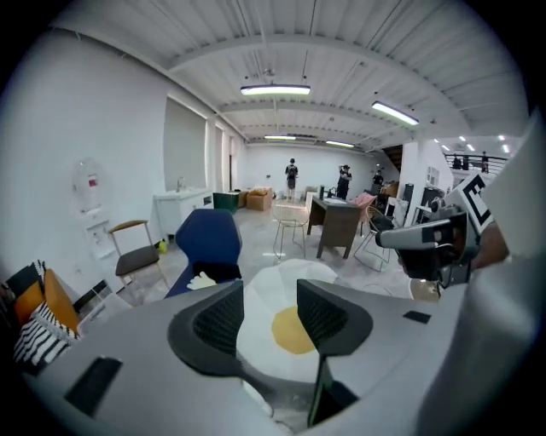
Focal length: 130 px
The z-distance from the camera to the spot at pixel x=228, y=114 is 3.08 metres.
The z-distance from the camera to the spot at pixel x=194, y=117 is 2.18 metres.
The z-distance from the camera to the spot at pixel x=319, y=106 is 2.40 metres.
